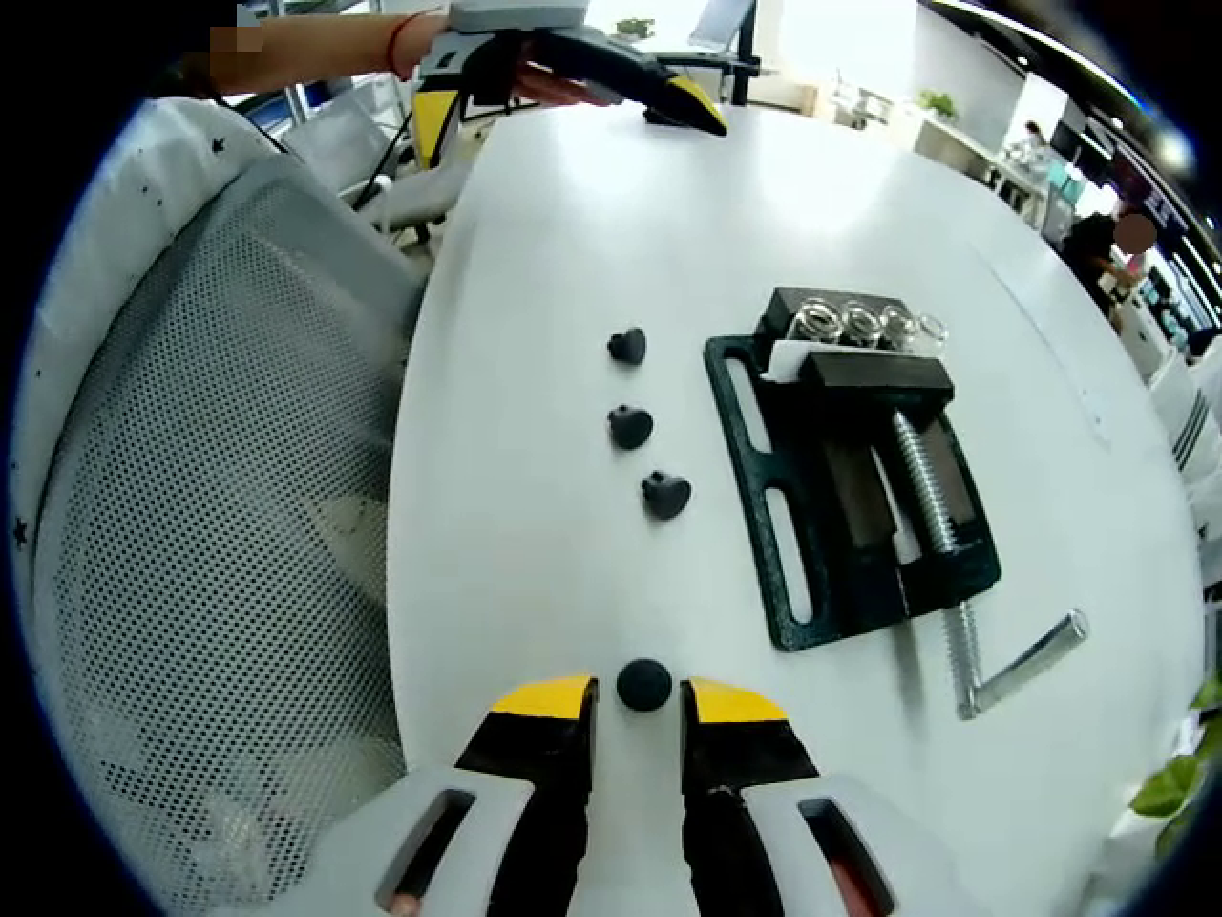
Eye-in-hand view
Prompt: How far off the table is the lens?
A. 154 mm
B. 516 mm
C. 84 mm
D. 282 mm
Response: A. 154 mm

